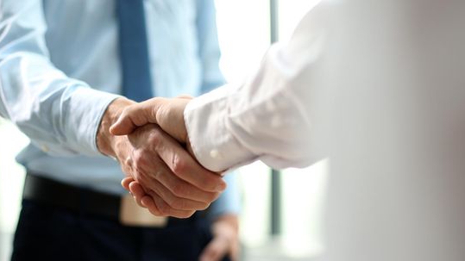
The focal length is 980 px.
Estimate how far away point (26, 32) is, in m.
1.325
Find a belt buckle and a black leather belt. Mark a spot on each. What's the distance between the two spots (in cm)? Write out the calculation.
Belt buckle: pixel (138, 214), depth ≈ 140.5 cm
Black leather belt: pixel (78, 199), depth ≈ 139.4 cm
Gap in the image plane ≈ 8.7 cm
Depth gap = 140.5 − 139.4 = 1.1 cm
Distance = √(gap in the image plane² + depth gap²) = √(8.7² + 1.1²) = 8.8 cm
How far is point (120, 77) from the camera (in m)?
1.413
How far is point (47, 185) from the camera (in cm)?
139.7
